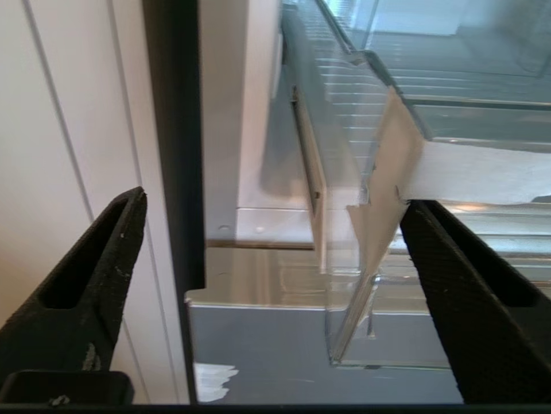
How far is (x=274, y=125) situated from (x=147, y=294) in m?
0.269

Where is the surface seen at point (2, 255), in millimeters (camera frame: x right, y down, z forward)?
(-290, 51, 365)

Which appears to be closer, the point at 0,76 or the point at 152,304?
the point at 0,76

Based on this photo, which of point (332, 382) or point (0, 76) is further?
point (332, 382)

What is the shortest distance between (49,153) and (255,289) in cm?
20.6

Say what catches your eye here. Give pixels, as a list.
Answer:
- white sticker [494, 173]
- fridge drawer [448, 144]

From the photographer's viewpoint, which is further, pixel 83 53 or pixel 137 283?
pixel 137 283

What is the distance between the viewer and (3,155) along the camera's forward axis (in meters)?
0.289

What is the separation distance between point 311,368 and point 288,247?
12.8 cm

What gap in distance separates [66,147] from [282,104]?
0.594ft

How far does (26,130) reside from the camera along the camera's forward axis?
277mm

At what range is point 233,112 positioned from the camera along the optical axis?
0.267 m

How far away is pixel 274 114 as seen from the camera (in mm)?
278

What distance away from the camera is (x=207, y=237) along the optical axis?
34.3 centimetres

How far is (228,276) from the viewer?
0.304 metres

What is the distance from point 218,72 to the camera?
24.6cm

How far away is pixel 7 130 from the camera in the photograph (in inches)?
10.84

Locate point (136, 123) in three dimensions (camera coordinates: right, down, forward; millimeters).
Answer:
(-111, -67, 287)
